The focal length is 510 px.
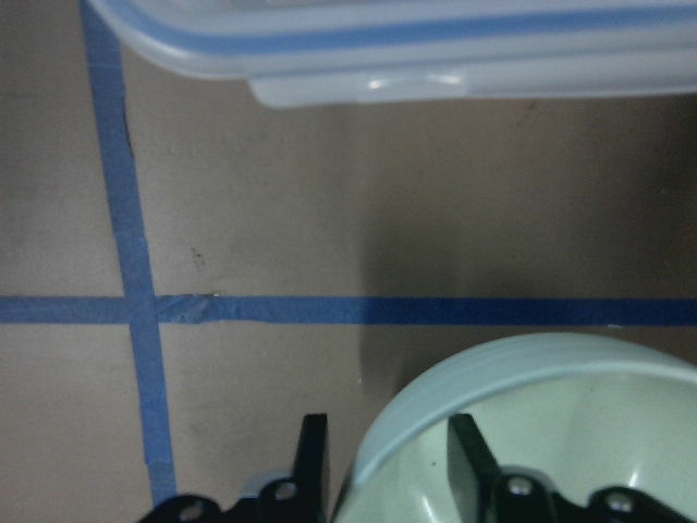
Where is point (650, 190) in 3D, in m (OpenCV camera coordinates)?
(0.093, -0.022, 0.156)

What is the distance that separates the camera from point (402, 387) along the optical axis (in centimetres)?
17.9

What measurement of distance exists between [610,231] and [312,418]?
0.110 metres

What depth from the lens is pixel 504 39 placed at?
0.072m

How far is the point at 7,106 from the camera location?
15.0 centimetres

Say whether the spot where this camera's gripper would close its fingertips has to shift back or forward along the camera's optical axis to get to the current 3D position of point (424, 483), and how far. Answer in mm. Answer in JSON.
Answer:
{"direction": "forward", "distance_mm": 22}

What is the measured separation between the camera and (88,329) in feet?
0.566

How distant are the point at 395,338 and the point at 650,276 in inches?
3.37

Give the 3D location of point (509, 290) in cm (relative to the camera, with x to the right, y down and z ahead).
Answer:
(5.2, 0.9, 16.7)

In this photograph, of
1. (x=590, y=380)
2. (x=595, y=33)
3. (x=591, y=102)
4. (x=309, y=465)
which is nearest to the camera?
(x=595, y=33)

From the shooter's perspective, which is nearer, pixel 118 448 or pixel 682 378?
pixel 682 378

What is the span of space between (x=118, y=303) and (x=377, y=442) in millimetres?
99

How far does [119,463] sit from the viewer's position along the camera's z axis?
190 millimetres

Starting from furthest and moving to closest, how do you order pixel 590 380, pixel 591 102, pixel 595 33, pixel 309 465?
pixel 590 380
pixel 591 102
pixel 309 465
pixel 595 33

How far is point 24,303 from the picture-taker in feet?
0.557

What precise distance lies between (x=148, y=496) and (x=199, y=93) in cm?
15.1

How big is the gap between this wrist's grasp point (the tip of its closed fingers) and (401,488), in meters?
0.028

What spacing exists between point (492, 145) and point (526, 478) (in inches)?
3.64

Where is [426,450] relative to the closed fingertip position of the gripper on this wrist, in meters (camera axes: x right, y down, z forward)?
(0.015, 0.009, 0.018)

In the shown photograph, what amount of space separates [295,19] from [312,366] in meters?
0.127

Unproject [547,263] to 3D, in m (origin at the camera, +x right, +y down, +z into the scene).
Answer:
(0.064, 0.001, 0.164)

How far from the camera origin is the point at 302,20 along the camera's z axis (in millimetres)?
71

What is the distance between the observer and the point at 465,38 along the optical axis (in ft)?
0.237

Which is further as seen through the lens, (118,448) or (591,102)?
(118,448)

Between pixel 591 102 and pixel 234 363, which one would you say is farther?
pixel 234 363

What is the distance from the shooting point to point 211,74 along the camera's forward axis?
0.079m

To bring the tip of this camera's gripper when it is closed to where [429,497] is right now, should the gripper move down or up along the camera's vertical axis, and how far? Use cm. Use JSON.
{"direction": "down", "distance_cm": 2.8}
